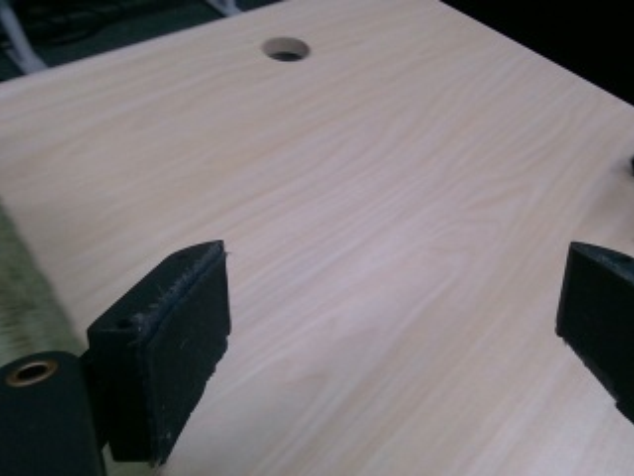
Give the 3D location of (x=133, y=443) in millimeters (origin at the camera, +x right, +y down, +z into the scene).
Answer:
(-29, 32, 71)

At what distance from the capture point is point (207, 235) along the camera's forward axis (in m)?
0.302

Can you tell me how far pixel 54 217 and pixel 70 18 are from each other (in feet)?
5.844

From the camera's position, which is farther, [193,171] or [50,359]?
[193,171]

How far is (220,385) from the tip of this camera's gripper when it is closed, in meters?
0.165

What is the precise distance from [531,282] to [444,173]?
4.51 inches

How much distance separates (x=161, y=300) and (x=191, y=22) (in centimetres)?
195.6

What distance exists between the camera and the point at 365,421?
0.233m

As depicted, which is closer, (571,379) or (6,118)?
(571,379)

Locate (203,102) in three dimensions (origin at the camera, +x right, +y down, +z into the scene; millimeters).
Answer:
(-99, -120, 390)

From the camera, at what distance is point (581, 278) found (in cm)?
8.6

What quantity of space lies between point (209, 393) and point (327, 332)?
74 millimetres

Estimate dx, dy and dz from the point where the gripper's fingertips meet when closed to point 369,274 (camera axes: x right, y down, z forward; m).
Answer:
(0.016, 0.017, 0.177)

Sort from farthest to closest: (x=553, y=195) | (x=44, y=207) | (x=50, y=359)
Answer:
(x=553, y=195) > (x=44, y=207) > (x=50, y=359)

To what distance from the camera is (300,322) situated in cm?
26.6

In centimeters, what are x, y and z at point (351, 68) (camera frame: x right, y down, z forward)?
(3.6, -17.4, 44.1)

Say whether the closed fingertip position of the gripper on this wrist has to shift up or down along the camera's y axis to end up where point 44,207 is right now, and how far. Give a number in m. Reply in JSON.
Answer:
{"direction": "up", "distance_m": 0.028}

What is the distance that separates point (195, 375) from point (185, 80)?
1.248 ft

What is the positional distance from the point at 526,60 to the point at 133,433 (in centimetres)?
54.7

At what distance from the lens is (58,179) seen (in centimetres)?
32.6

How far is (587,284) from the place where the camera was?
84mm

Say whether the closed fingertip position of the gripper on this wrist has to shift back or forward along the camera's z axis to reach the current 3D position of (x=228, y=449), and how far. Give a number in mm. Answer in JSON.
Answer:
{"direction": "forward", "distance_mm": 111}

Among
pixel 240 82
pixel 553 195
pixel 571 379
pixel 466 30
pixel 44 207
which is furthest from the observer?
pixel 466 30

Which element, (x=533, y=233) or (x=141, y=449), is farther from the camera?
(x=533, y=233)

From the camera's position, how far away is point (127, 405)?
0.226ft

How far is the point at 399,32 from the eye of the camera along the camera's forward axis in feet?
1.620

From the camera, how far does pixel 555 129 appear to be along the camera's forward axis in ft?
1.329
